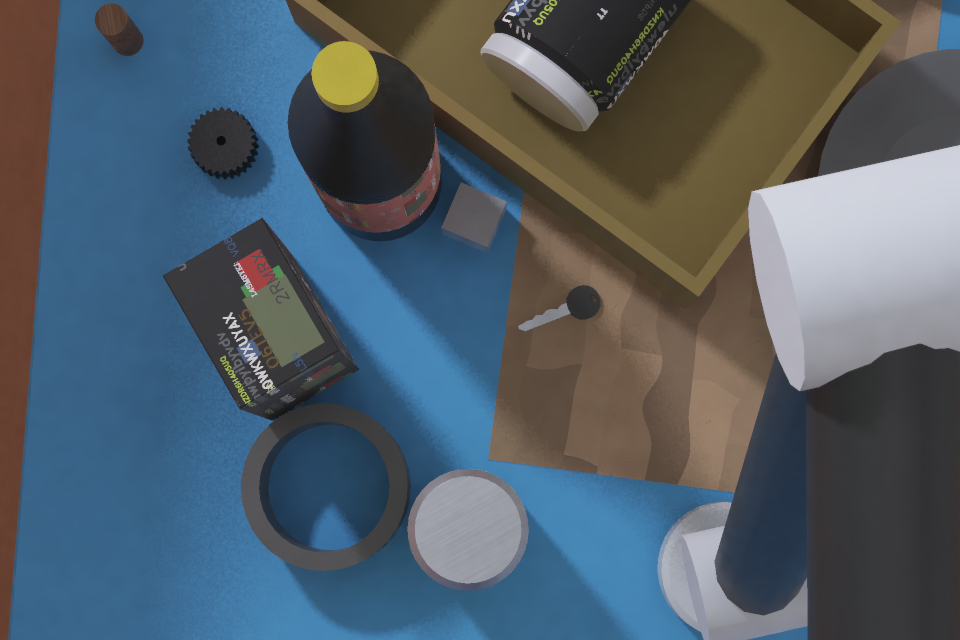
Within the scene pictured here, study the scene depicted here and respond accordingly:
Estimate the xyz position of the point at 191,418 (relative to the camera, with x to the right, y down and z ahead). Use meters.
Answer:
(-0.176, 0.060, 1.171)

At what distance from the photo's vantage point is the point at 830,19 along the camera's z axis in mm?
1166

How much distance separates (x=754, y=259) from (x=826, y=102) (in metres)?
0.541

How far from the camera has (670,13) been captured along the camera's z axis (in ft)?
3.700

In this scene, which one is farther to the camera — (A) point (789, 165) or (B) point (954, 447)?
(A) point (789, 165)

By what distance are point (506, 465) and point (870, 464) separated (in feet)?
2.030

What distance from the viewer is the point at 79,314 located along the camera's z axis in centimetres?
117.8

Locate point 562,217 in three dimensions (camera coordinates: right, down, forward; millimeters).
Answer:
(50, -63, 1174)

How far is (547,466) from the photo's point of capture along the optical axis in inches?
45.95

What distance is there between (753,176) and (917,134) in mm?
104

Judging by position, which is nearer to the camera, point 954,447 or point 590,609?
point 954,447

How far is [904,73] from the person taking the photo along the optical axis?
1.170 meters

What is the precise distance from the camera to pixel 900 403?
55.4 cm

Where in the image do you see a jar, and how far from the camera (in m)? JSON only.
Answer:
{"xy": [575, 52], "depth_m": 1.101}

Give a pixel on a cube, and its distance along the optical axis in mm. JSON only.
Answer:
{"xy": [474, 217], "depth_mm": 1152}

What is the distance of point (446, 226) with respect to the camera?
1151 mm

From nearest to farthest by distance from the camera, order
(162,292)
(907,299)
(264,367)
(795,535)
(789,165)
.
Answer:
(907,299), (795,535), (264,367), (789,165), (162,292)

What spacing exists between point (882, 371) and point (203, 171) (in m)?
0.700

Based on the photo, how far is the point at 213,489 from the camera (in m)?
1.167
